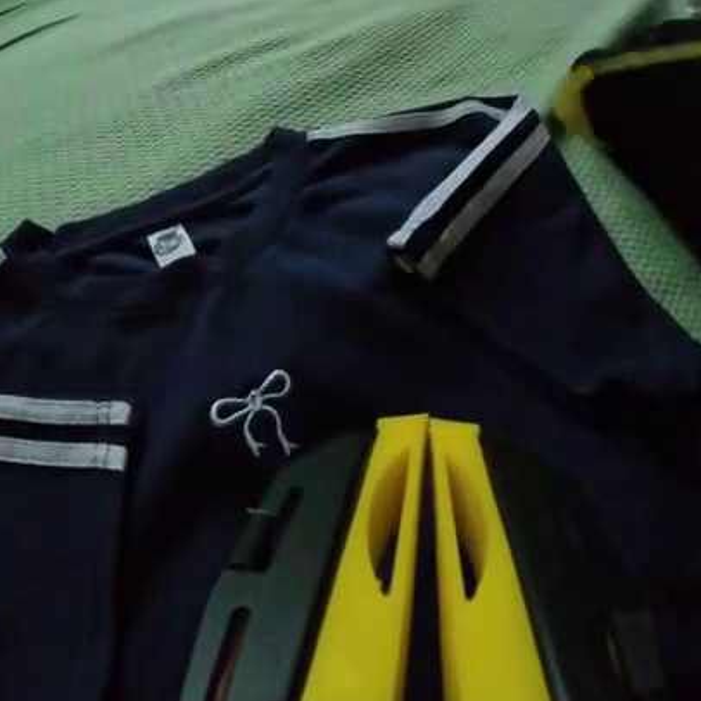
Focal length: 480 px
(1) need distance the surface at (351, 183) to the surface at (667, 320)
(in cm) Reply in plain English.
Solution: ~23.8 cm
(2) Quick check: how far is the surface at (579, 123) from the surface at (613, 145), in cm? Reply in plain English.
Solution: It's about 4.3 cm.
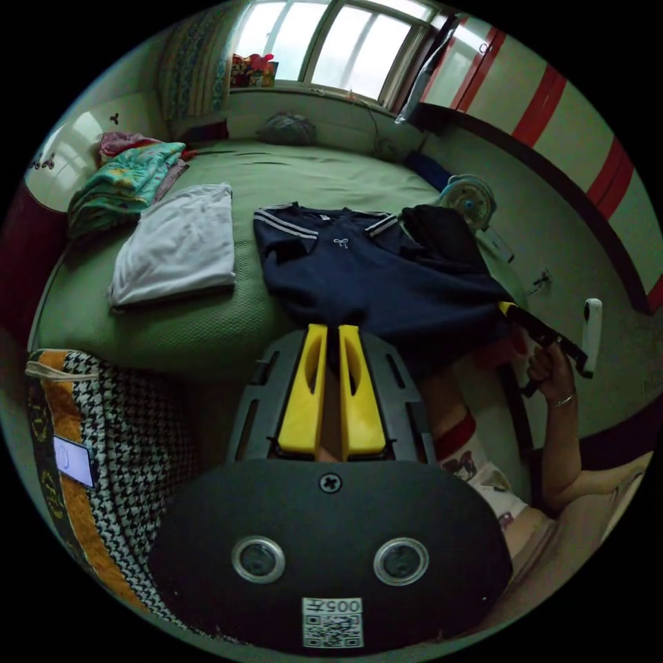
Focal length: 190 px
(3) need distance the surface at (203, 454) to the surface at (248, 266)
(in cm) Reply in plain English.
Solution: ~77.0 cm
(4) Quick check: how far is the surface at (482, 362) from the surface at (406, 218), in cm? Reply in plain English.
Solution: It's about 123.4 cm.
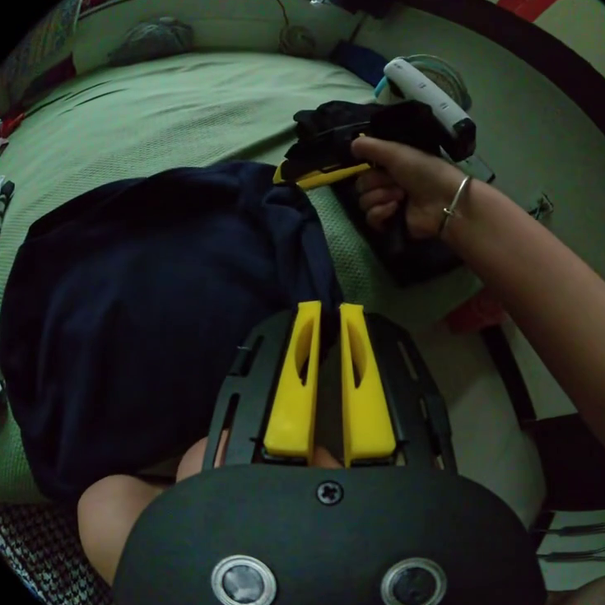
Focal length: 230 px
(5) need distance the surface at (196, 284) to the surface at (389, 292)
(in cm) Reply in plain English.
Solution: ~30.0 cm
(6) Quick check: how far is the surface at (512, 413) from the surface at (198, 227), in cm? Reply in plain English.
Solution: It's about 201.6 cm.
